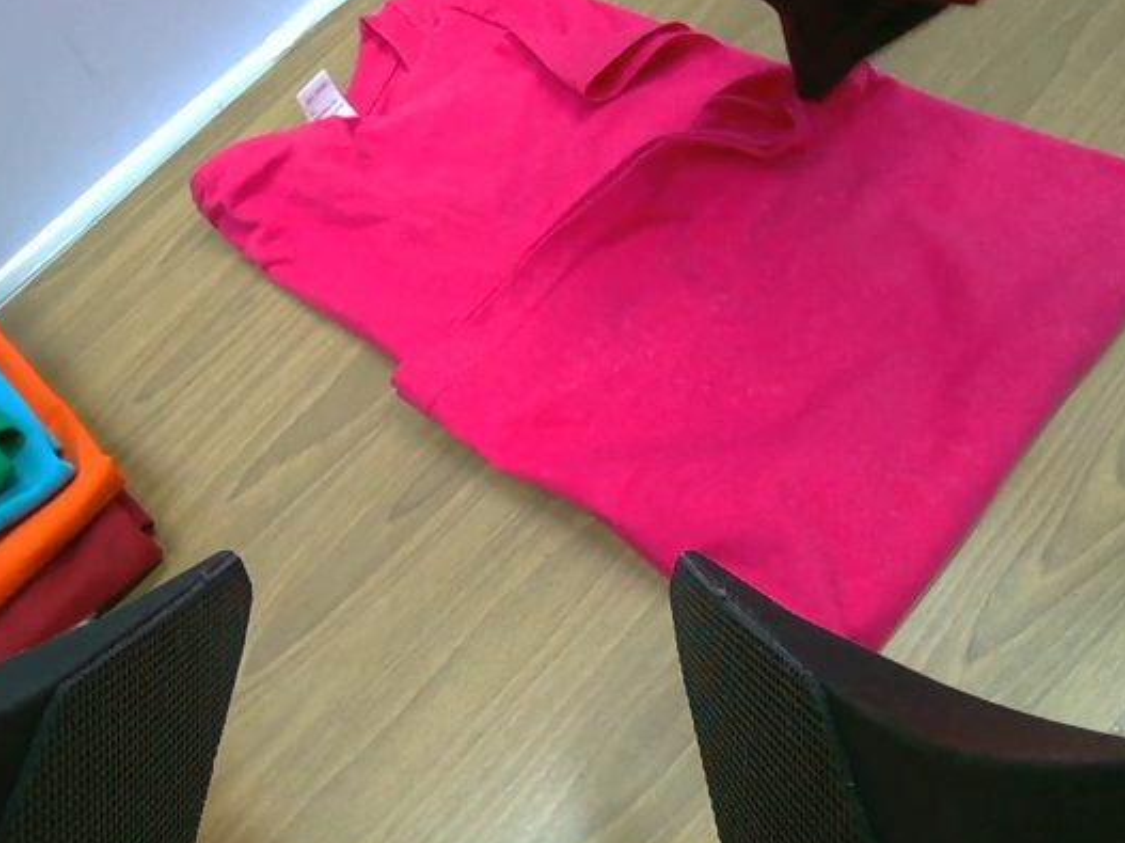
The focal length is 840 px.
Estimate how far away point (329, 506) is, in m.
0.396
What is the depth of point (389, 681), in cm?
35.4
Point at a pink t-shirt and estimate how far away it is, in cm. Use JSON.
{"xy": [771, 327], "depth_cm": 36.0}
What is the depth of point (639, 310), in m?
0.376
